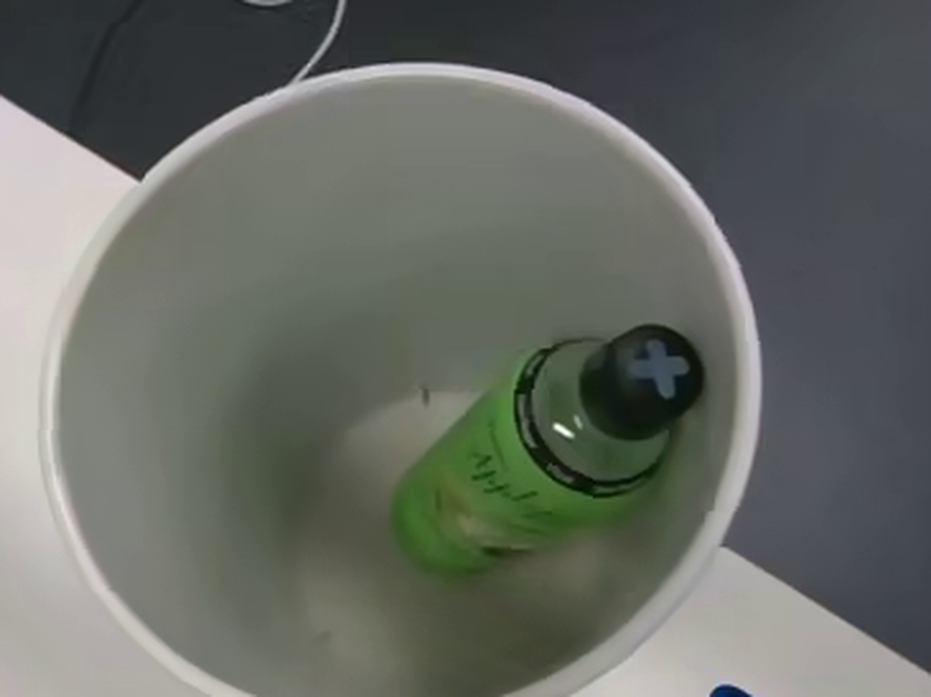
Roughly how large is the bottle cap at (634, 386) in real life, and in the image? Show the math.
Actual span ≈ 3.7 cm
Endpoints: (588, 417), (694, 347)
Apparent span = √((694 − 588)² + (417 − 347)²) = 127 px
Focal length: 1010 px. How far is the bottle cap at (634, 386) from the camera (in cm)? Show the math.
Depth = focal length × actual span ÷ apparent span = 1010 × 3.7 ÷ 127 = 29.4 cm
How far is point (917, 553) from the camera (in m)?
1.126
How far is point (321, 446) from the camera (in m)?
0.511
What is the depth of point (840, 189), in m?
1.291
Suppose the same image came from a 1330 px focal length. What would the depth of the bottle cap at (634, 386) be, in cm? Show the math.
Depth = focal length × actual span ÷ apparent span = 1330 × 3.7 ÷ 127 = 38.7 cm
